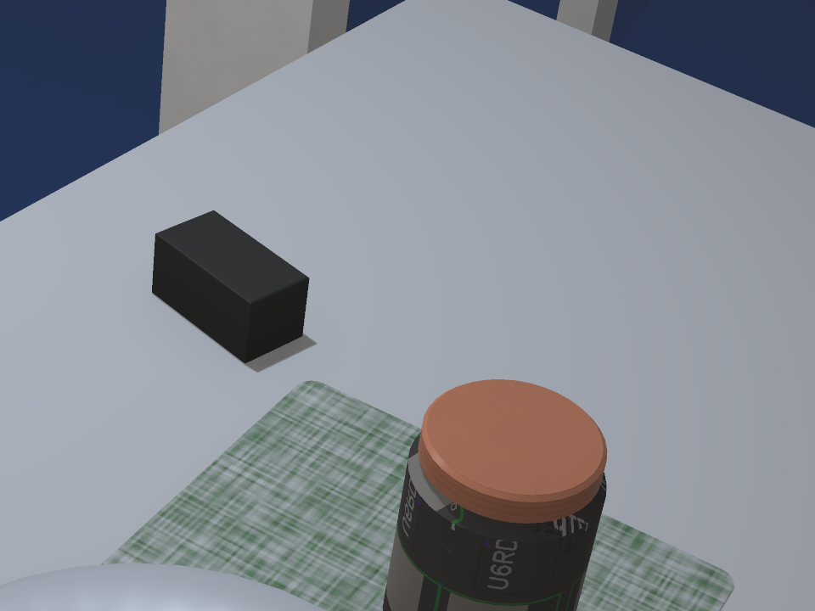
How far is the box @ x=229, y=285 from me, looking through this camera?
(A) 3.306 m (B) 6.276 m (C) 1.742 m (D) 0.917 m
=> (D) 0.917 m
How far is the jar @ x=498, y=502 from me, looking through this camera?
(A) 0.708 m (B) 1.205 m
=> (A) 0.708 m
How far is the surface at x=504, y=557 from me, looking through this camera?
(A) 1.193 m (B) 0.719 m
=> (B) 0.719 m
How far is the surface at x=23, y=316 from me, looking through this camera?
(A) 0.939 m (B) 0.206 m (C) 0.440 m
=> (A) 0.939 m
